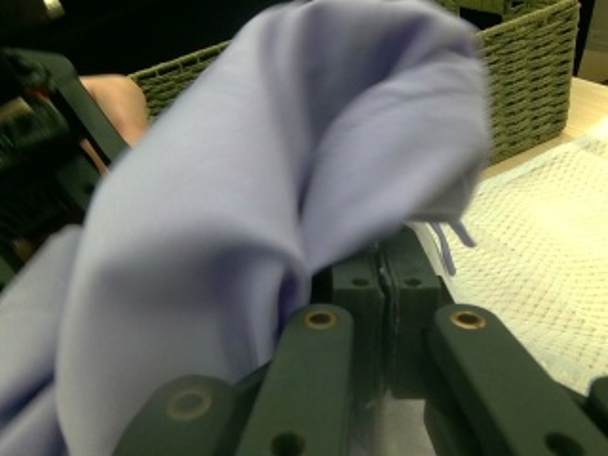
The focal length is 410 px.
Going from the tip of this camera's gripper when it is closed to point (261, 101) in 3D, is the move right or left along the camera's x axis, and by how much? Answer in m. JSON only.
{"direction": "left", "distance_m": 0.025}

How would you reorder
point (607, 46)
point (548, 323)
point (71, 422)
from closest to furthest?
point (71, 422)
point (548, 323)
point (607, 46)

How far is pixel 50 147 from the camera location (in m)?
0.12

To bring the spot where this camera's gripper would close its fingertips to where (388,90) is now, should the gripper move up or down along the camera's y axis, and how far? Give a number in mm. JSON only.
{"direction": "up", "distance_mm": 38}

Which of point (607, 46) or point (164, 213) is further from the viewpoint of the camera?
point (607, 46)

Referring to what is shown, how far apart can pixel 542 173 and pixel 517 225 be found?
0.07 meters

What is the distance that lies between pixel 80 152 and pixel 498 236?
27.4 centimetres

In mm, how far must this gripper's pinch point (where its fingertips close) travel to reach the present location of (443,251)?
209

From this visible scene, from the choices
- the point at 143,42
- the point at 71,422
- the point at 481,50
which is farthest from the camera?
the point at 143,42

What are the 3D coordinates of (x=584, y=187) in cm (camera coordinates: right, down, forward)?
(22.4, -3.3, 31.3)

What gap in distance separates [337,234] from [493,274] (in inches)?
8.76

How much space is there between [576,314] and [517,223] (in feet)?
0.29

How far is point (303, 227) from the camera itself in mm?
93

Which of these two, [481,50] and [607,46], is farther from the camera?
[607,46]

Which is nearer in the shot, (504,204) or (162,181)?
(162,181)

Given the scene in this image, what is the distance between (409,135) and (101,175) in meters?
0.09

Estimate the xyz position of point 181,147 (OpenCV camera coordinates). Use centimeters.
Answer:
(-2.4, -1.6, 8.2)

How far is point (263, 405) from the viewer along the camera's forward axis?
0.175ft

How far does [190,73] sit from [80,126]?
1.307 ft

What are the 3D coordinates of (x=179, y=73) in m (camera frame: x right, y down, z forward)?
(-0.143, -0.180, 0.489)

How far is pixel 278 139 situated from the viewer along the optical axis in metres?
0.09

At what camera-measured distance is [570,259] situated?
26.5cm

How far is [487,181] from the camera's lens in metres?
0.35

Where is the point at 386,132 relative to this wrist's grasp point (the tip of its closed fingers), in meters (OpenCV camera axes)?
(0.002, -0.028, -0.019)

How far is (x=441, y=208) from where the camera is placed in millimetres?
99

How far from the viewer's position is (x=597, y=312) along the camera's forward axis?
23.1cm

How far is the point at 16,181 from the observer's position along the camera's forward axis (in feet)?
0.40
